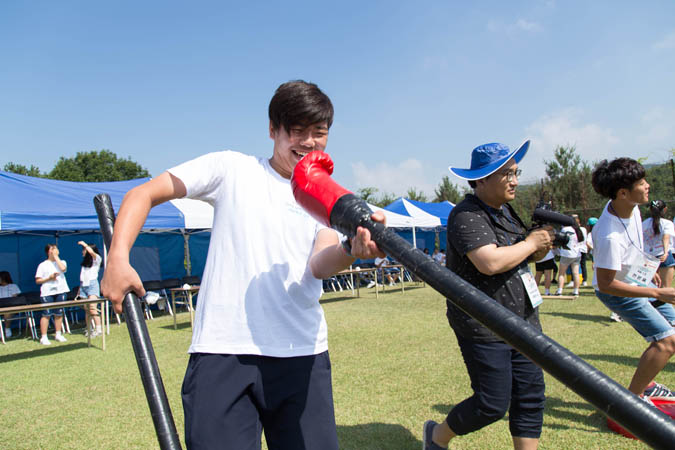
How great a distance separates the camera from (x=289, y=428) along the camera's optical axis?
1587 millimetres

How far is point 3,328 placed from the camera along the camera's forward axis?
33.2ft

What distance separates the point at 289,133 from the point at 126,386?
5009 mm

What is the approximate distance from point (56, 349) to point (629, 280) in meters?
8.97

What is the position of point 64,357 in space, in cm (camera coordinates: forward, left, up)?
(732, 453, -220)

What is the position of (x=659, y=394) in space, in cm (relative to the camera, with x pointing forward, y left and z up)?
(380, -277, -146)

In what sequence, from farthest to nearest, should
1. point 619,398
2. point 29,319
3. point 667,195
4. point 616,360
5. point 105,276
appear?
point 667,195 > point 29,319 > point 616,360 > point 105,276 > point 619,398

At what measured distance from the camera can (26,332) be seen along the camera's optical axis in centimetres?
1038

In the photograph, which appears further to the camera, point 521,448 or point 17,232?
point 17,232

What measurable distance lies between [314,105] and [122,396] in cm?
477

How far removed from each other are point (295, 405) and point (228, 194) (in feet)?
2.67

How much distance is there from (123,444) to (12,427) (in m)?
1.44

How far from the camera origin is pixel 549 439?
3416 millimetres

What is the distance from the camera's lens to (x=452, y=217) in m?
2.70

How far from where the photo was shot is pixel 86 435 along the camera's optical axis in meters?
3.93

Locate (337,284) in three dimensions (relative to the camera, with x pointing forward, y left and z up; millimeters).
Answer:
(17297, 0, -2334)

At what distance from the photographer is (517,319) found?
79 cm

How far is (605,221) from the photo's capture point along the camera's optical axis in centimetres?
343

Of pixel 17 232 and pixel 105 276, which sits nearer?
pixel 105 276

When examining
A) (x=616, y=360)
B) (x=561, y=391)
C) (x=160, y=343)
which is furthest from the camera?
(x=160, y=343)

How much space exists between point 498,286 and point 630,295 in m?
1.42

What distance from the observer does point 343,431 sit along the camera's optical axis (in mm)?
3719

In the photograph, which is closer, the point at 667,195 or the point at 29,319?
the point at 29,319
